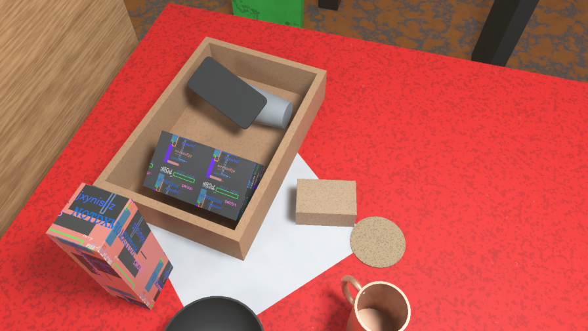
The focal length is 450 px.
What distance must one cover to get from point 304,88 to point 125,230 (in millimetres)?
484

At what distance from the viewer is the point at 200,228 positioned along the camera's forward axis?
0.69m

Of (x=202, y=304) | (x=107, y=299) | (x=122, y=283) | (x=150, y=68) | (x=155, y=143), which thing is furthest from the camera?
(x=150, y=68)

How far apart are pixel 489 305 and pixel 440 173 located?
9.48 inches

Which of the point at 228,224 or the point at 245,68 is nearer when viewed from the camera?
the point at 228,224

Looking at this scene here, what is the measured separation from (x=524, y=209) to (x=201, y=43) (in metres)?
0.68

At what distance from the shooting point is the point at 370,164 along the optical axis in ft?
2.73

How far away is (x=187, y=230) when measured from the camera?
719 mm

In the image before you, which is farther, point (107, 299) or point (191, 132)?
point (191, 132)

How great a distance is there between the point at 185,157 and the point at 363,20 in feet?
6.31

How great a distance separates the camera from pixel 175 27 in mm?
1047

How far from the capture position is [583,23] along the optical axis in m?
2.40

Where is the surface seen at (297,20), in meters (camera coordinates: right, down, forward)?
(0.018, -0.721, 2.244)

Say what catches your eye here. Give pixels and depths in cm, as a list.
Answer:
- coaster (377, 242): 74.2 cm
- mug (376, 306): 66.9 cm
- box (112, 244): 52.7 cm

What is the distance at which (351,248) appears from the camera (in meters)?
0.74

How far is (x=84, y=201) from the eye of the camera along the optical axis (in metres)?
0.54

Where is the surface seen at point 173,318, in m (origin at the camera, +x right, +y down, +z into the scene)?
(-0.166, 0.210, 0.624)

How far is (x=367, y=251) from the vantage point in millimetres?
733
